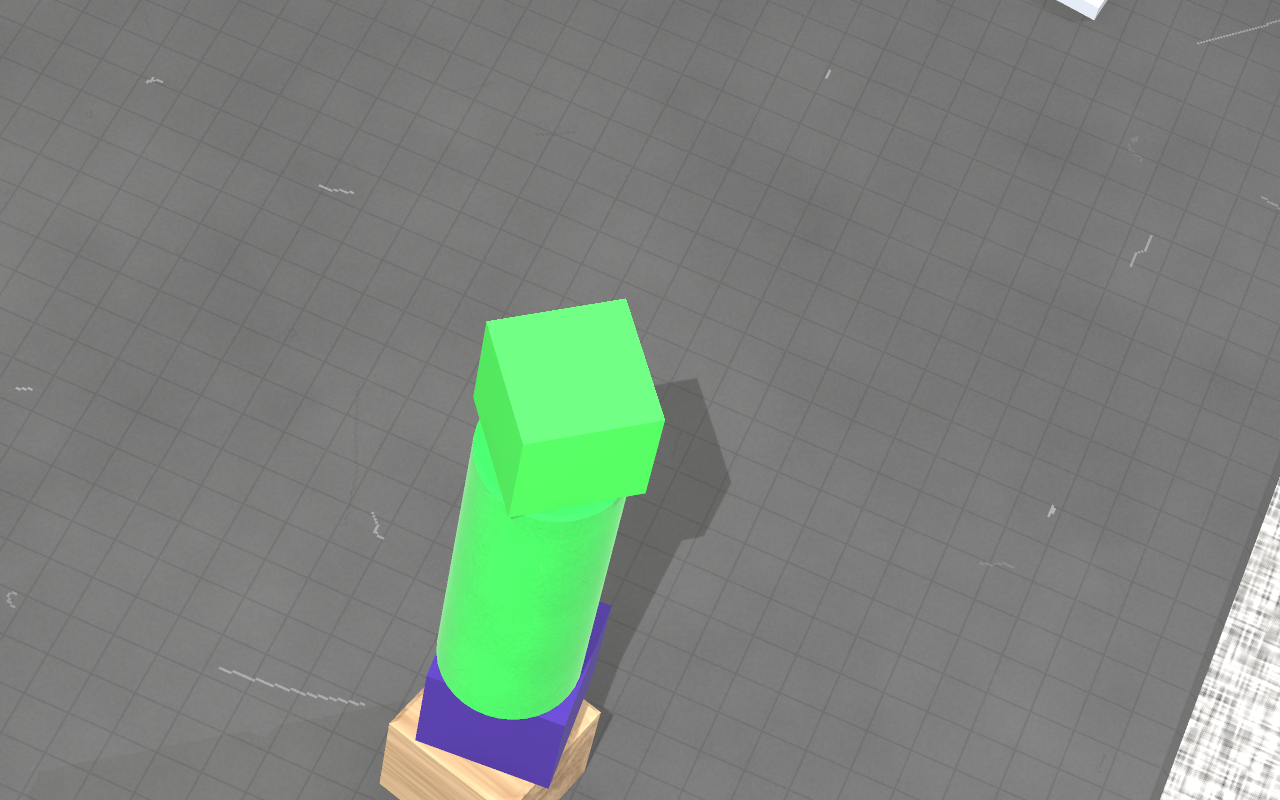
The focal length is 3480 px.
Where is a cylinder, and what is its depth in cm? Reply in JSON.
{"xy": [520, 596], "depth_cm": 63.6}
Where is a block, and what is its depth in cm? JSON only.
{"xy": [567, 407], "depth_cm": 59.4}
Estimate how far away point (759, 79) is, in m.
0.845
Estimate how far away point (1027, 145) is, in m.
0.845
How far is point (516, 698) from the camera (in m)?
0.670
